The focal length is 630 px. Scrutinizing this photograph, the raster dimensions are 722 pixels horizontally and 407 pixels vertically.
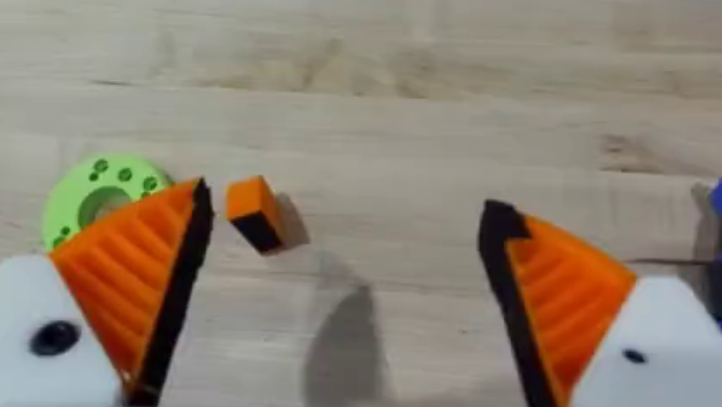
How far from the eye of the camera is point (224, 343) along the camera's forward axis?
402mm

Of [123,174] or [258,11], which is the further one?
[258,11]

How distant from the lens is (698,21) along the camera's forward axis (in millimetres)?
453

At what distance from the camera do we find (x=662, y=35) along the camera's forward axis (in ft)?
1.480

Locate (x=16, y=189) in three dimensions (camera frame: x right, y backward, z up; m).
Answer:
(-0.245, -0.442, 0.010)

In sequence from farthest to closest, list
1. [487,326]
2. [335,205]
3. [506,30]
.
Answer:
[506,30] → [335,205] → [487,326]

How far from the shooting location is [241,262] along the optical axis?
0.418 m

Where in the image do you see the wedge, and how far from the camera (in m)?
(257, 210), 0.337 m

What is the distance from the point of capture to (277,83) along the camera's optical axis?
0.456 metres

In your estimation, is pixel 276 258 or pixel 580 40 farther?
pixel 580 40

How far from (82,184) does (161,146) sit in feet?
0.196

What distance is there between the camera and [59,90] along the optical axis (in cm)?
46.4

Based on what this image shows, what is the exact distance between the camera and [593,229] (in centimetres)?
41.2

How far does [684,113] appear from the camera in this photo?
1.419 ft

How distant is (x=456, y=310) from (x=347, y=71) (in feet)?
0.607

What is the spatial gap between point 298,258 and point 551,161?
0.180 metres

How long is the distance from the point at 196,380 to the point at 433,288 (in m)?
0.159

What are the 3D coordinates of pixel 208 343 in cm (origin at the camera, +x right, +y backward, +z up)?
(-9.7, -40.3, -8.9)
